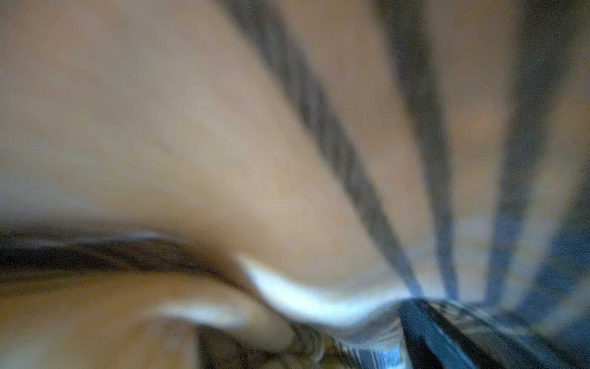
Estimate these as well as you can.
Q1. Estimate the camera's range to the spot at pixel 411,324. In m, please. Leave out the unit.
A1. 0.082

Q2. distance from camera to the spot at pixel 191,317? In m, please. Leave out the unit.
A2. 0.076

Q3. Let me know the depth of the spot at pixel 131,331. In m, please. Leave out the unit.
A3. 0.064

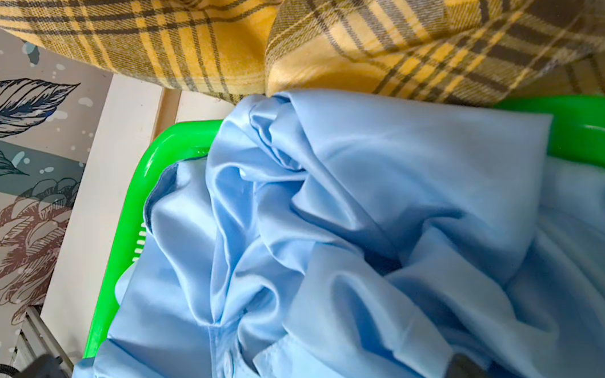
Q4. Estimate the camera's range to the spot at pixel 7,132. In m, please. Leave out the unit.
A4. 0.622

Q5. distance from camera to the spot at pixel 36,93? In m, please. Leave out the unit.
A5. 0.649

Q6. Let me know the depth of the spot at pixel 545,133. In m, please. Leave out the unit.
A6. 0.143

